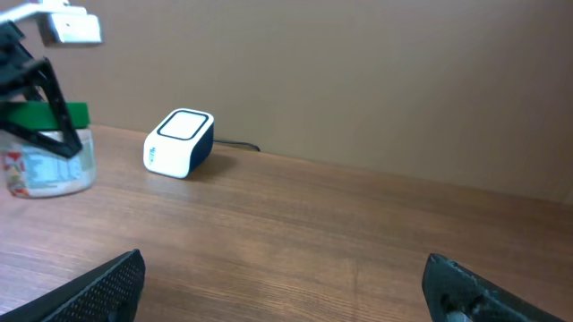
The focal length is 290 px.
left or right for the small round container at 45,174
left
how far in front of the tool tip is the small round container at 45,174, along the approach
0.141 m
